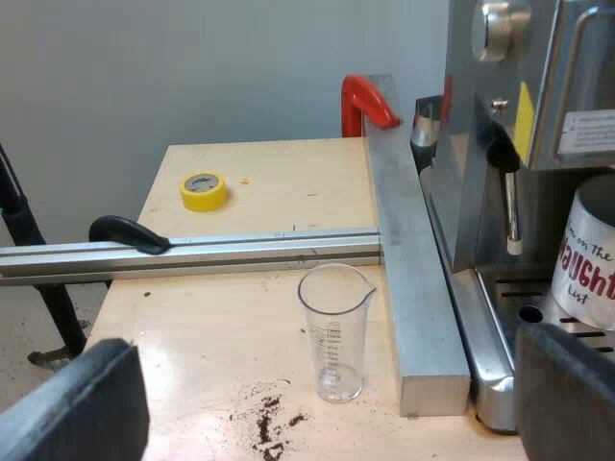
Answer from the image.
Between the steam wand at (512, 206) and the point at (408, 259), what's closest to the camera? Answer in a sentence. Of the steam wand at (512, 206) and the point at (408, 259), nearest the camera position is the steam wand.
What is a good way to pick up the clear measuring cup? Grip its sides gently, keeping it upright
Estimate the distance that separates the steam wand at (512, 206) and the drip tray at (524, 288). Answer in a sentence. Measured point to point, the steam wand at (512, 206) and the drip tray at (524, 288) are 7.6 cm apart.
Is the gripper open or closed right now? It is open
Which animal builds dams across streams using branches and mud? Beavers build dams across streams using branches and mud.
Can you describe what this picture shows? A clear measuring cup stands on a light wooden surface with metal bars, a roll of yellow tape and some dark crumbs, next to a metal coffee machine with a white mug on it.
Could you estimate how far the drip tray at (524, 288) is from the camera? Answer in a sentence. From the lens, the drip tray at (524, 288) is about 49.5 cm away.
